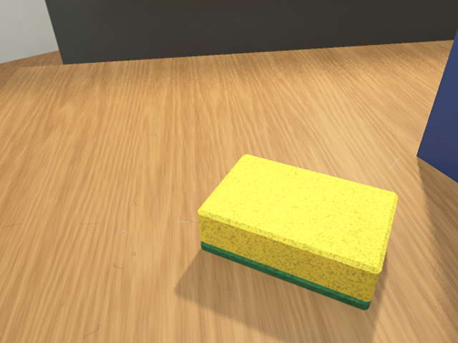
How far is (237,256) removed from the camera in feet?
0.690

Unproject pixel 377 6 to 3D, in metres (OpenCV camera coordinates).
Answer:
(0.252, -0.280, 0.659)

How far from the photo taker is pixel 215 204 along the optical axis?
0.208 meters

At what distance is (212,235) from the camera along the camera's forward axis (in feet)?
0.685

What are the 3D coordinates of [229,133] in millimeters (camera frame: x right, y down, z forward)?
(0, -31, 324)

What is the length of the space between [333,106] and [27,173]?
0.864ft

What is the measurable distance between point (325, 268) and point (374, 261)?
22 mm

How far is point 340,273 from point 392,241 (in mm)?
62

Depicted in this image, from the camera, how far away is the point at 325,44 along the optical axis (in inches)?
27.06

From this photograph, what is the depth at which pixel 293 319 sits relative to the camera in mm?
185

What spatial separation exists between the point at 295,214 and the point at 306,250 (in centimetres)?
2.3

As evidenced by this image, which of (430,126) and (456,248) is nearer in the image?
(456,248)

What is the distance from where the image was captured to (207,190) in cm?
26.5

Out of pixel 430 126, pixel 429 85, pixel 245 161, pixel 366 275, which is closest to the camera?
pixel 366 275

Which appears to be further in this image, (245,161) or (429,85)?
(429,85)

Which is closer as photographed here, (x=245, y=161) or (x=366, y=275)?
(x=366, y=275)

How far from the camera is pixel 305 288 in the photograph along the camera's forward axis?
198mm

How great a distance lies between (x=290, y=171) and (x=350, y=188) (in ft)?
0.115

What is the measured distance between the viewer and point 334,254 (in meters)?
0.178

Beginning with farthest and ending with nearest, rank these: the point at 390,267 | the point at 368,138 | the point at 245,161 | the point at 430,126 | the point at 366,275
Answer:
the point at 368,138 > the point at 430,126 > the point at 245,161 > the point at 390,267 > the point at 366,275

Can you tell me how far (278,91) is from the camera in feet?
1.273

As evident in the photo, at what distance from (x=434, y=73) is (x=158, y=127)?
300 millimetres

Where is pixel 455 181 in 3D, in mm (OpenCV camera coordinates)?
(156, 7, 267)
